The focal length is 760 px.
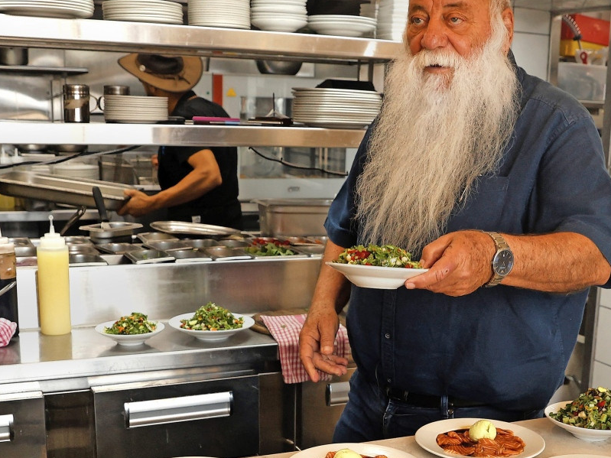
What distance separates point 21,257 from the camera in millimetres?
3178

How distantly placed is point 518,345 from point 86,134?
5.94ft

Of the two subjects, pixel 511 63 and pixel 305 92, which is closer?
pixel 511 63

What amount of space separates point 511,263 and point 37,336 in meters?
1.86

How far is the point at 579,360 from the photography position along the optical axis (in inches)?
176

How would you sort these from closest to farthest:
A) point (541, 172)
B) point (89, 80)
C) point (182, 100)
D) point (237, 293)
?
point (541, 172) → point (237, 293) → point (182, 100) → point (89, 80)

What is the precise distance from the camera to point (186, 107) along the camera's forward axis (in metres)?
3.98

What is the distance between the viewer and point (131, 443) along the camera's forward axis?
257cm

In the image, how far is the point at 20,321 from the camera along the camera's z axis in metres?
2.91

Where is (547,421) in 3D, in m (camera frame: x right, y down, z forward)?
(0.58, 0.47, 1.86)

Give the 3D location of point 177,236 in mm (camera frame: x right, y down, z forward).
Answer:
(-630, 37, 3764)

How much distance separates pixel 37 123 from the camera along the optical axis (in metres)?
2.90

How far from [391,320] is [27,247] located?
6.20 feet

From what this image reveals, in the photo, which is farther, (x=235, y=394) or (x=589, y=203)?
(x=235, y=394)

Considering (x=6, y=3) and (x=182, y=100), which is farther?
(x=182, y=100)

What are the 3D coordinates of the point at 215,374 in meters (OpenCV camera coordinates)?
(-0.32, 0.52, 2.73)

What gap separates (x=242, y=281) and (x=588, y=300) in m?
2.13

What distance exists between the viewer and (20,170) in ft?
16.4

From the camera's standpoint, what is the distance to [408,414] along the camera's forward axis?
2.08 m

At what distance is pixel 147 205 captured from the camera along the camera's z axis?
159 inches

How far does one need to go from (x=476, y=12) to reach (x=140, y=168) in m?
3.34

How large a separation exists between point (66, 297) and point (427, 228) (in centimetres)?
142

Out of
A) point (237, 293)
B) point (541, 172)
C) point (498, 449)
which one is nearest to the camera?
point (498, 449)
